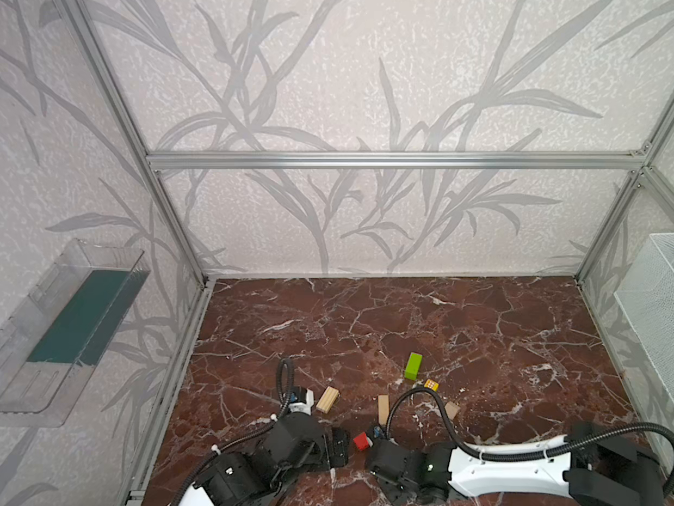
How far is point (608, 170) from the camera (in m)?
1.015
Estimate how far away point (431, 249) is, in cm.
121.3
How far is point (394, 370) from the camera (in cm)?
102.8
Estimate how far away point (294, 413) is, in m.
0.603
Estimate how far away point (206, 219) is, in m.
1.117
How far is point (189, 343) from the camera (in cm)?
111.5
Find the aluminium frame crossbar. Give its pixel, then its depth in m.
(156, 160), 0.957 m
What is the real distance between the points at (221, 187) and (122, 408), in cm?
58.5
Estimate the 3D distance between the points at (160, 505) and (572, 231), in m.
1.243
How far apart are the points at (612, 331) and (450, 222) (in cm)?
56.3
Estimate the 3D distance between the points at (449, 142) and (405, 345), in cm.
52.0
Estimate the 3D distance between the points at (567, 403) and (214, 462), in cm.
80.5
